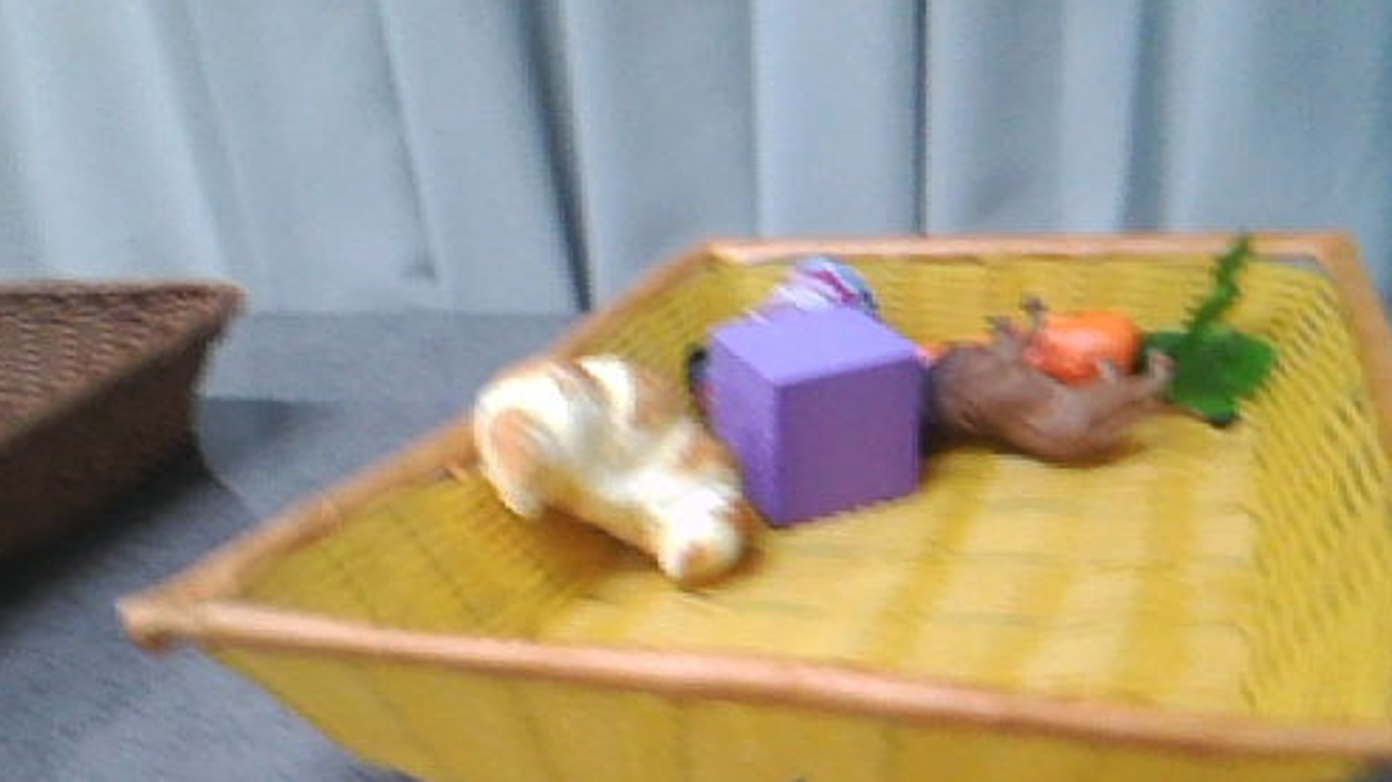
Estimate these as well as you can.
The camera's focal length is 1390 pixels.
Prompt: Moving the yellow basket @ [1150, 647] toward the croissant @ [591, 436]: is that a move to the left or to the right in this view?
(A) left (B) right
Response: A

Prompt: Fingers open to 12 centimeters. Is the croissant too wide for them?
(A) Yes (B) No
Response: B

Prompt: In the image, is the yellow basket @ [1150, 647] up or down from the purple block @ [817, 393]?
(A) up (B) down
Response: B

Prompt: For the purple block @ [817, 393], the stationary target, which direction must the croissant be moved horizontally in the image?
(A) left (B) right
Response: B

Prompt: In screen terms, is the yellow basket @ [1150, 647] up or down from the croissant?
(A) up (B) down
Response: B

